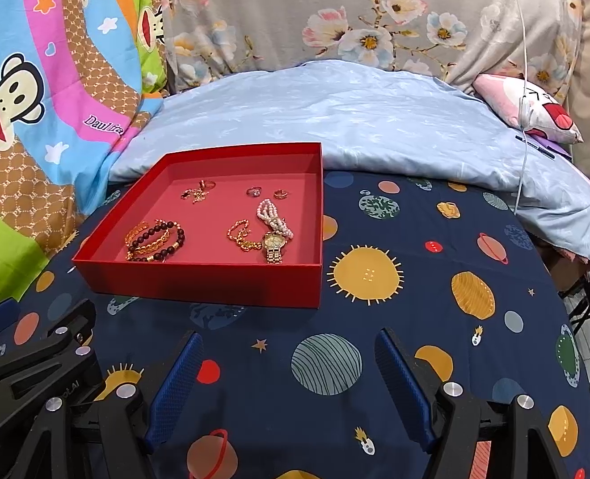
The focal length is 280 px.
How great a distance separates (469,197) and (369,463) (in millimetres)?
373

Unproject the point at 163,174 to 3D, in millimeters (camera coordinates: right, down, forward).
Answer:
(-200, -104, 384)

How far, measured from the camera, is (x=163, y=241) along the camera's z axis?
292 millimetres

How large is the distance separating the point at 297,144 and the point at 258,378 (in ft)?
0.994

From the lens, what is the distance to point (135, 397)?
6.0 centimetres

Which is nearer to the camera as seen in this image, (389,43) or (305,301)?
(305,301)

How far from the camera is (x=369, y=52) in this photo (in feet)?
2.928

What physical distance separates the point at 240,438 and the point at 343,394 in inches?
2.94

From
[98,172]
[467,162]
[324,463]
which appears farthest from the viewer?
[98,172]

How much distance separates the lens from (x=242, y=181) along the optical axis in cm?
39.0

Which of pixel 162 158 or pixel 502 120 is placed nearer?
pixel 162 158

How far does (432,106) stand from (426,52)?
15.49 inches

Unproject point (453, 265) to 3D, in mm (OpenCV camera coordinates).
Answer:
(162, 23, 249)

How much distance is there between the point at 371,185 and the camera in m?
0.371

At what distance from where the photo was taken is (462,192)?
1.197 ft

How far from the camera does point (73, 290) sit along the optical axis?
9.59 inches

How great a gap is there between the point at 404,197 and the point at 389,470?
1.028 ft

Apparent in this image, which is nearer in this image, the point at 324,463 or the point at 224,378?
the point at 324,463

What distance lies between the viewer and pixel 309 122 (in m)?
0.486

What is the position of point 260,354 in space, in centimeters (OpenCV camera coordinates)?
(-2.5, 8.3, 18.9)

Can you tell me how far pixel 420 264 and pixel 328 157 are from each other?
0.682 ft

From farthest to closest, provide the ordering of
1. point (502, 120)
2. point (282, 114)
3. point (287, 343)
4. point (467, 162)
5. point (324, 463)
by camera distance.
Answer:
1. point (502, 120)
2. point (282, 114)
3. point (467, 162)
4. point (287, 343)
5. point (324, 463)

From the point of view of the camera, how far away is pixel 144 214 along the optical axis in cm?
33.9
